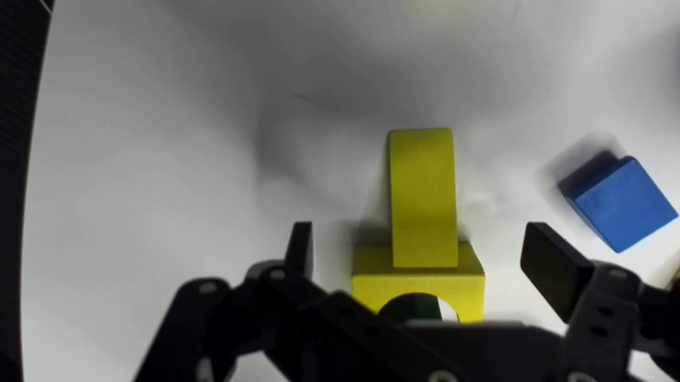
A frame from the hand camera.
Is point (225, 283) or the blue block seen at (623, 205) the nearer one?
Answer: point (225, 283)
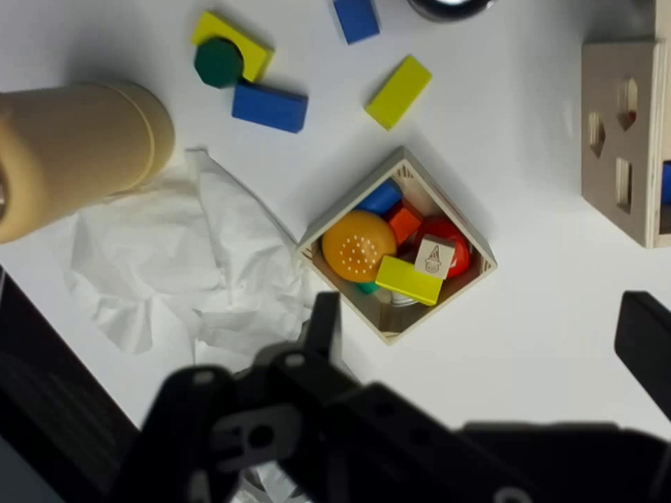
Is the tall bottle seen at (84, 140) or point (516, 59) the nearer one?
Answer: the tall bottle seen at (84, 140)
